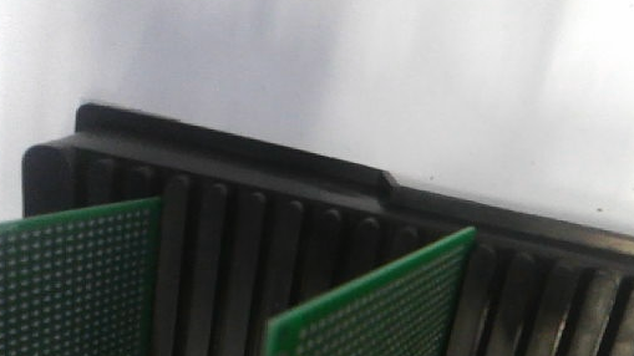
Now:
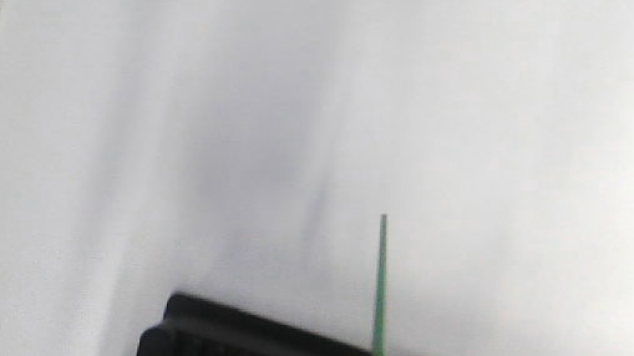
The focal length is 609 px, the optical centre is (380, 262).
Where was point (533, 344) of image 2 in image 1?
[620, 133]
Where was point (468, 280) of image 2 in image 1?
[518, 43]
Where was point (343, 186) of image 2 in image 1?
out of view
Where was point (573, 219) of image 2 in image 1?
out of view
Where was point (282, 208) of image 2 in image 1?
out of view
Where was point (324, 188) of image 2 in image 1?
out of view
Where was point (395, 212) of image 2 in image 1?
out of view
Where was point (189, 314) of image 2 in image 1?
[108, 130]
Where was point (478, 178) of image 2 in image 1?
out of view
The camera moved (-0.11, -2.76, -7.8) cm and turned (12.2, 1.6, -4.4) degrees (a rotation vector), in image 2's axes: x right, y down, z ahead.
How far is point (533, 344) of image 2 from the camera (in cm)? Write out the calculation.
Match in image 1: (620, 133)
Lens distortion: small
Corrected for the turn = (620, 133) rotated by (-12.2, -1.6, 4.4) degrees = (600, 283)
Disparity in x = 600 − 533 = 67 px
Pixels from centre = 600 − 380 = 220 px
Depth = (focal length × move right − pixels from centre × move ahead) ÷ disparity = (609 × (-0.11) − 220 × (-7.8)) ÷ 67 = (-66.99 − (-1716)) ÷ 67 = 1649.01 ÷ 67 = 24.6 cm
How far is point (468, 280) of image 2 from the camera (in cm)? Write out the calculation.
Match in image 1: (518, 43)
Lens distortion: small
Corrected for the turn = (518, 43) rotated by (-12.2, -1.6, 4.4) degrees = (505, 191)
Disparity in y = 191 − 280 = -89 px
Pixels from centre = 191 − 262 = -71 px
Depth = (focal length × move down − pixels from centre × move ahead) ÷ disparity = (609 × (-2.76) − (-71) × (-7.8)) ÷ (-89) = (-1680.84 − 553.8) ÷ (-89) = -2234.64 ÷ (-89) = 25.1 cm
